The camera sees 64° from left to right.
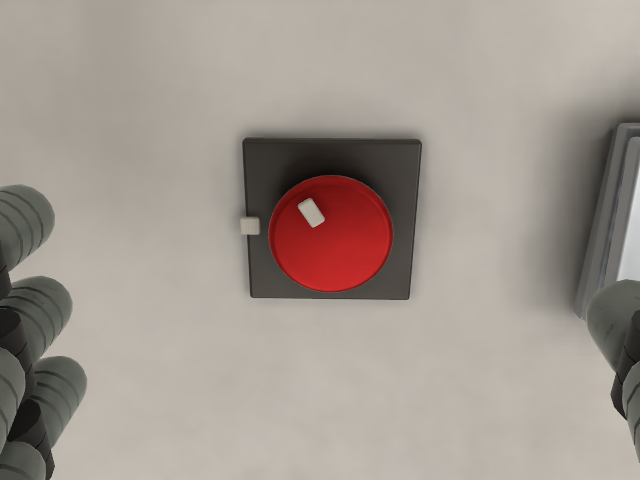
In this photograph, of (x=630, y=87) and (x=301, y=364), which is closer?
(x=630, y=87)

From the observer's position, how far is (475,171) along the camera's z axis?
27.2 centimetres

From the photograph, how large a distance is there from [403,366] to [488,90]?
6.64 inches

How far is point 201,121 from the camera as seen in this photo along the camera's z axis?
26.4cm

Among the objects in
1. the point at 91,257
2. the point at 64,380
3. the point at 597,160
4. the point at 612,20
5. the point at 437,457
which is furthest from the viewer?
the point at 437,457

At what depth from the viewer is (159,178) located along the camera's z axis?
27.6cm

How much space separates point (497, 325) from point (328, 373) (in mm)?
107

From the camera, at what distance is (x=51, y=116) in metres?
0.265

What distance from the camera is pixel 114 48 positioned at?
25.2cm

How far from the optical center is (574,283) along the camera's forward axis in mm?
297

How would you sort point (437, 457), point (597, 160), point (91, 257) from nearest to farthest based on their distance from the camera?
1. point (597, 160)
2. point (91, 257)
3. point (437, 457)

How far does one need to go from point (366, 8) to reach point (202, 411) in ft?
0.850

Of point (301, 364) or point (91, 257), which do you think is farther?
point (301, 364)

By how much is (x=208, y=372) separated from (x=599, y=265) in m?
0.234

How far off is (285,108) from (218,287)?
11.1 cm

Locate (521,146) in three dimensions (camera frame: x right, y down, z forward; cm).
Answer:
(10.4, -4.8, 26.7)

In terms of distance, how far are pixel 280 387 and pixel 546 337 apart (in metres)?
0.166

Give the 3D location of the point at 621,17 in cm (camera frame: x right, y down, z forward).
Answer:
(14.2, -10.5, 24.3)

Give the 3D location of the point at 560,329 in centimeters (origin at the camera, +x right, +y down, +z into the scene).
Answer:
(14.4, 5.3, 30.8)

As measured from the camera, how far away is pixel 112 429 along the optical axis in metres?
0.344

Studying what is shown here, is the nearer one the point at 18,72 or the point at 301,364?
the point at 18,72

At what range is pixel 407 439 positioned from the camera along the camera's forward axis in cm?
34.3

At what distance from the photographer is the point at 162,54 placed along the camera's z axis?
25.2cm
